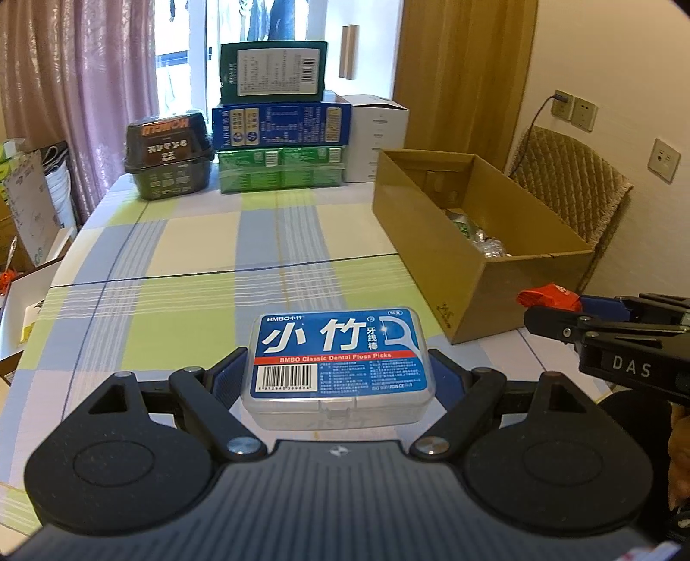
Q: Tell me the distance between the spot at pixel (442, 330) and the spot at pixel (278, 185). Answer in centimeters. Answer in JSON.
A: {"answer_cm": 44.2}
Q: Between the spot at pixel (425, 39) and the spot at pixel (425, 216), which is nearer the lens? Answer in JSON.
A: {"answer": "spot at pixel (425, 216)"}
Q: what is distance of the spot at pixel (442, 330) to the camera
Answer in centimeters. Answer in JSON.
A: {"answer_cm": 38.7}
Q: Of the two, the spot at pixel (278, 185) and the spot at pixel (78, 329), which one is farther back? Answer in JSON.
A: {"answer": "spot at pixel (278, 185)"}
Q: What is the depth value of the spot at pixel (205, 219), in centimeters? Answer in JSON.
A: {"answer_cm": 54.8}
